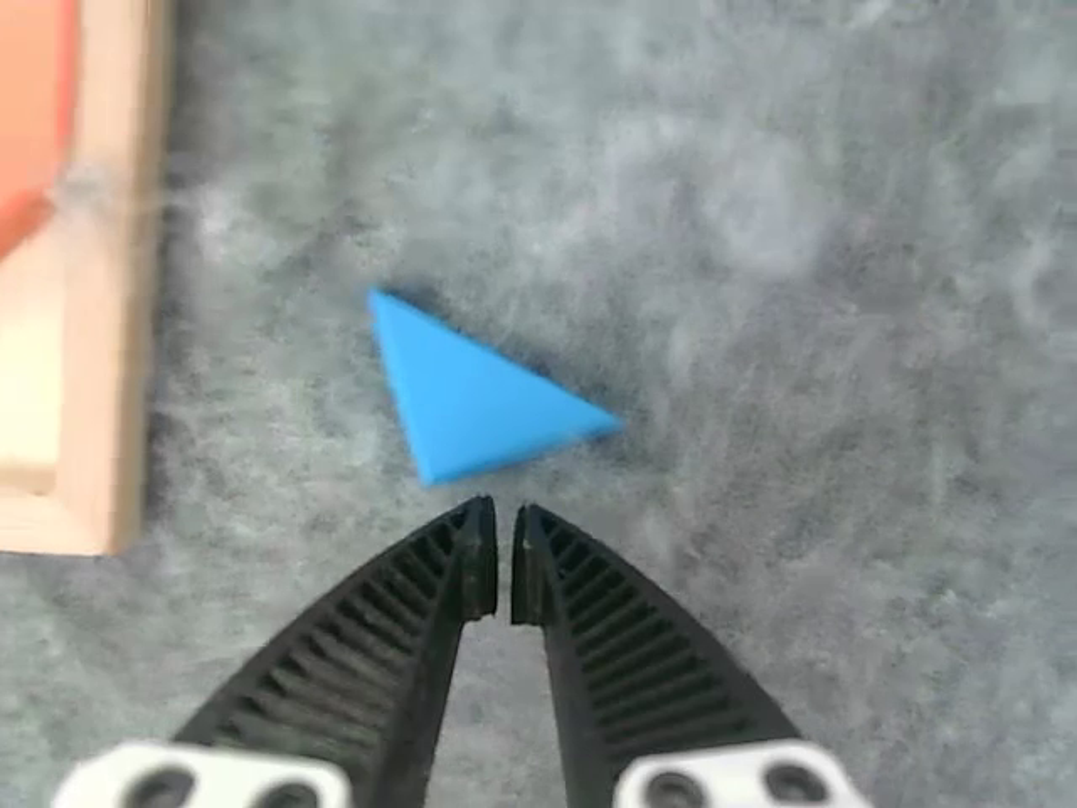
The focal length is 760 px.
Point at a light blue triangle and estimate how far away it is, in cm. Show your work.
Position in the image: (473, 406)
Edge pixels: (426, 484), (497, 353)
Size in the image = √((497 − 426)² + (484 − 353)²) = 149 px
Actual size ≈ 2.4 cm
Distance from the camera = focal length × actual size / size in the image = 760 × 2.4 / 149 = 12.2 cm
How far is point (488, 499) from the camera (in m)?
0.128
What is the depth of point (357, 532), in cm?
13.3
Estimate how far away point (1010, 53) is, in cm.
12.9
